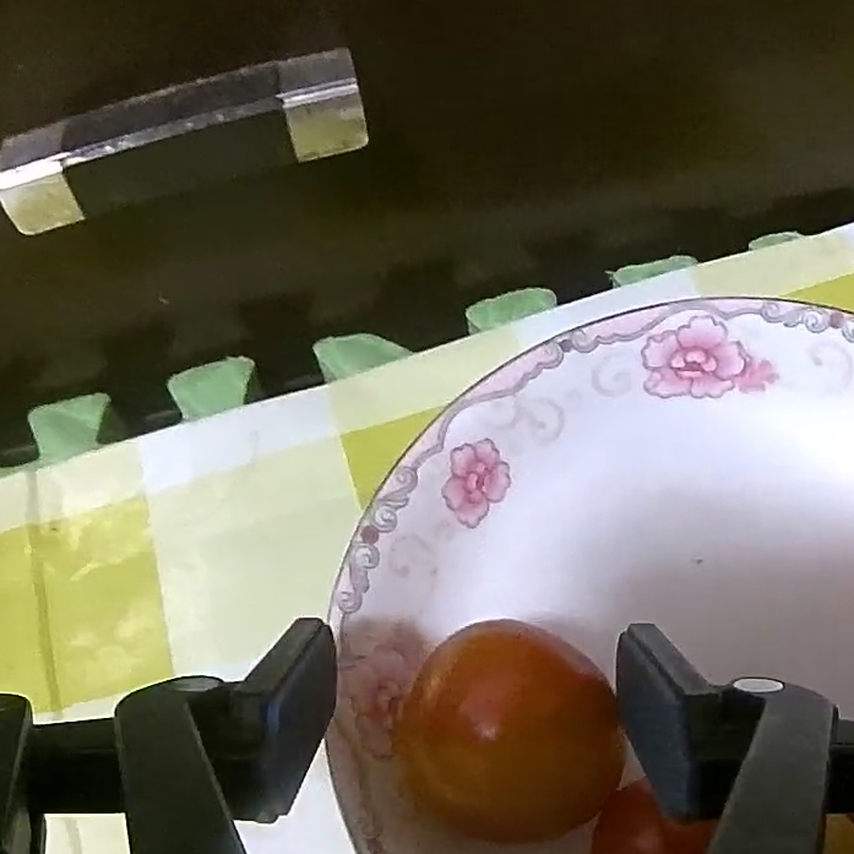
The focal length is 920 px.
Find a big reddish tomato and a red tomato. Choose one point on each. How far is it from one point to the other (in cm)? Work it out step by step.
Big reddish tomato: pixel (507, 729), depth ≈ 15.5 cm
Red tomato: pixel (643, 850), depth ≈ 15.3 cm
Gap in the image plane ≈ 3.5 cm
Depth gap = 15.5 - 15.3 = 0.2 cm
Total distance = √(gap in the image plane² + depth gap²) = √(3.5² + 0.2²) = 3.5 cm
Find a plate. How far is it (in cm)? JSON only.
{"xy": [705, 469], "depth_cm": 22.2}
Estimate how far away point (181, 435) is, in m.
0.25
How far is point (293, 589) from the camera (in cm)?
22.2
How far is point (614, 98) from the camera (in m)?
0.23
